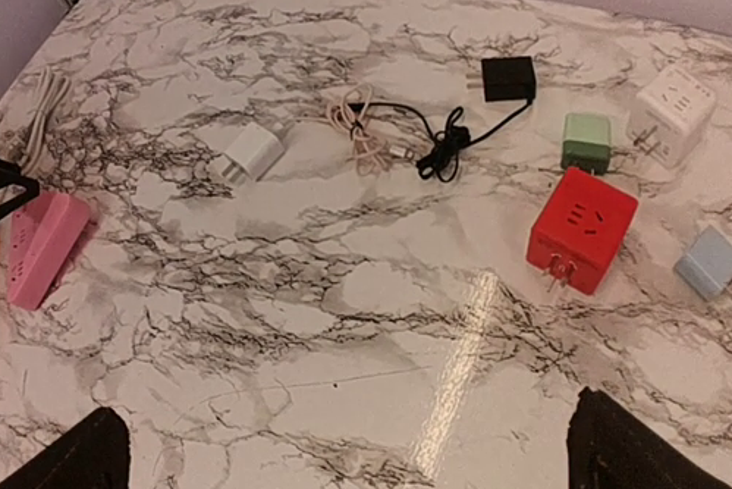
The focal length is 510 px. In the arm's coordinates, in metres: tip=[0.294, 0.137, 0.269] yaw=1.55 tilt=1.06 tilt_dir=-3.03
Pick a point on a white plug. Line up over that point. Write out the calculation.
White plug: at (671, 110)
Going straight down, the gripper lands at: (434, 466)
Gap right in the picture ≈ 0.220 m
Gap up in the picture ≈ 0.224 m
Picture right, in the arm's axes = (cos(yaw), sin(yaw)) = (cos(1.55), sin(1.55)) = (0.021, 1.000)
Picture up, in the arm's axes = (-sin(yaw), cos(yaw)) = (-1.000, 0.021)
Move = gap right * picture right + gap up * picture up = 0.220 * (0.021, 1.000) + 0.224 * (-1.000, 0.021) = (-0.219, 0.225) m
Goal = tip + move = (0.294, 0.137) + (-0.219, 0.225) = (0.075, 0.362) m
Length of the move = sqrt((-0.219)^2 + 0.225^2) = 0.314 m
Lined up before moving (within 0.02 m)? 0.314 >= 0.02, so no
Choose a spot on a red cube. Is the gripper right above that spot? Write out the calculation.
Red cube: at (577, 235)
Going straight down, the gripper lands at: (434, 466)
Gap right in the picture ≈ 0.112 m
Gap up in the picture ≈ 0.133 m
Picture right, in the arm's axes = (cos(yaw), sin(yaw)) = (cos(1.55), sin(1.55)) = (0.021, 1.000)
Picture up, in the arm's axes = (-sin(yaw), cos(yaw)) = (-1.000, 0.021)
Move = gap right * picture right + gap up * picture up = 0.112 * (0.021, 1.000) + 0.133 * (-1.000, 0.021) = (-0.131, 0.115) m
Goal = tip + move = (0.294, 0.137) + (-0.131, 0.115) = (0.163, 0.252) m
Length of the move = sqrt((-0.131)^2 + 0.115^2) = 0.174 m
Lined up (within 0.02 m)? 0.174 >= 0.02, so no
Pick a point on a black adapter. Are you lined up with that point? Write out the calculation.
Black adapter: at (508, 78)
Going straight down, the gripper lands at: (434, 466)
Gap right in the picture ≈ 0.102 m
Gap up in the picture ≈ 0.310 m
Picture right, in the arm's axes = (cos(yaw), sin(yaw)) = (cos(1.55), sin(1.55)) = (0.021, 1.000)
Picture up, in the arm's axes = (-sin(yaw), cos(yaw)) = (-1.000, 0.021)
Move = gap right * picture right + gap up * picture up = 0.102 * (0.021, 1.000) + 0.310 * (-1.000, 0.021) = (-0.308, 0.109) m
Goal = tip + move = (0.294, 0.137) + (-0.308, 0.109) = (-0.014, 0.246) m
Length of the move = sqrt((-0.308)^2 + 0.109^2) = 0.327 m
Lined up (within 0.02 m)? 0.327 >= 0.02, so no
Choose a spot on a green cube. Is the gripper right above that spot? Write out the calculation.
Green cube: at (587, 135)
Going straight down, the gripper lands at: (434, 466)
Gap right in the picture ≈ 0.153 m
Gap up in the picture ≈ 0.233 m
Picture right, in the arm's axes = (cos(yaw), sin(yaw)) = (cos(1.55), sin(1.55)) = (0.021, 1.000)
Picture up, in the arm's axes = (-sin(yaw), cos(yaw)) = (-1.000, 0.021)
Move = gap right * picture right + gap up * picture up = 0.153 * (0.021, 1.000) + 0.233 * (-1.000, 0.021) = (-0.230, 0.158) m
Goal = tip + move = (0.294, 0.137) + (-0.230, 0.158) = (0.064, 0.295) m
Length of the move = sqrt((-0.230)^2 + 0.158^2) = 0.279 m
Lined up (within 0.02 m)? 0.279 >= 0.02, so no
